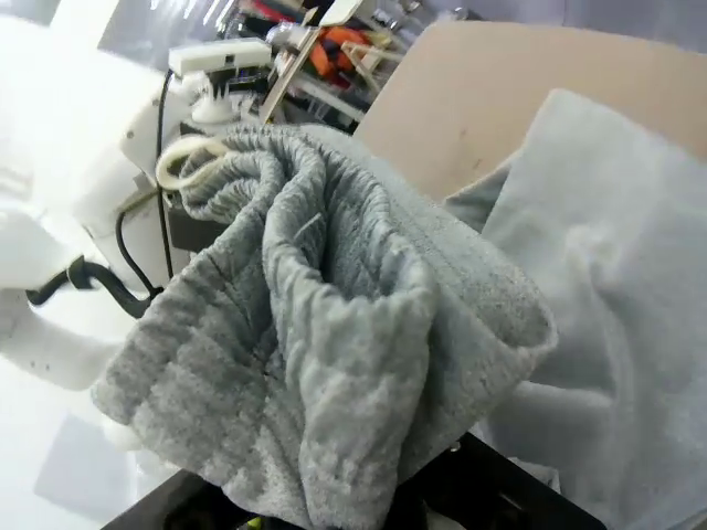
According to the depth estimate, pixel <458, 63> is 19.1 inches from the camera.
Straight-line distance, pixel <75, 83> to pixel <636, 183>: 165.1 inches.
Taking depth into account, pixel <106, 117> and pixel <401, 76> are 139.9 inches apart.
